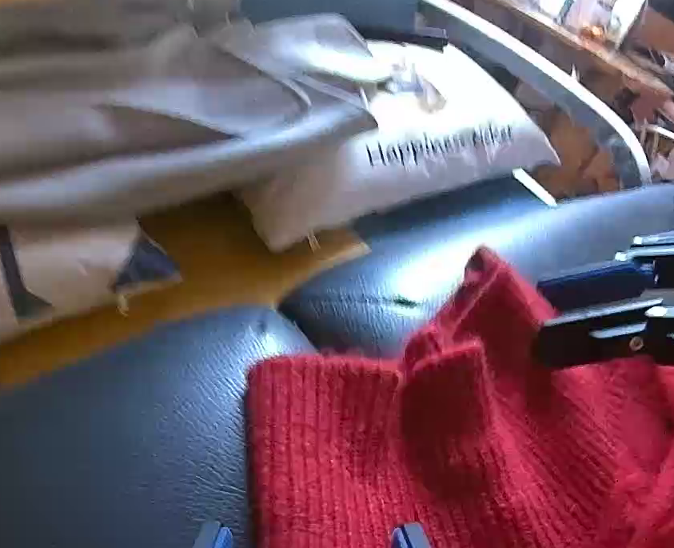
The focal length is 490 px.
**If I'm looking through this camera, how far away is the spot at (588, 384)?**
About 6.8 in

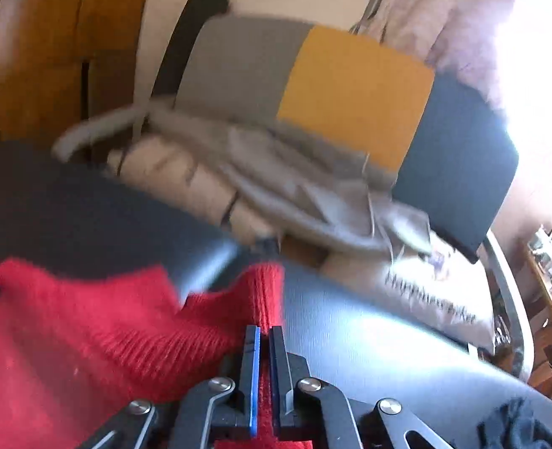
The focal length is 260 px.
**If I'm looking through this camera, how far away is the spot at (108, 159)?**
About 22.4 in

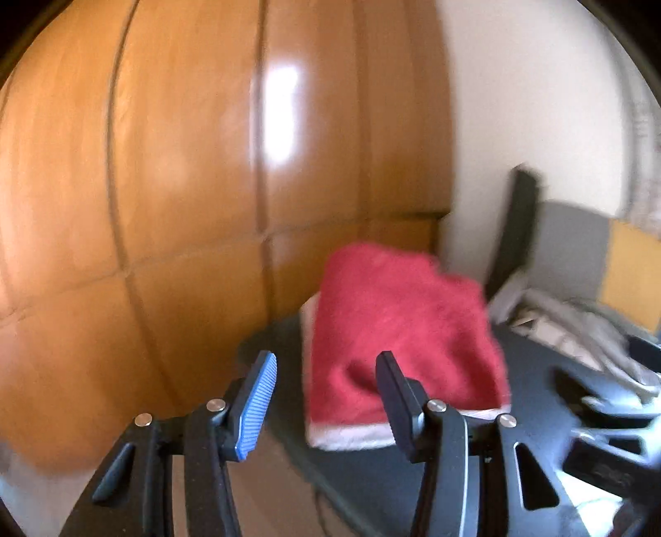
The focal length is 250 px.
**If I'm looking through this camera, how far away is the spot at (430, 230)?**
About 43.8 in

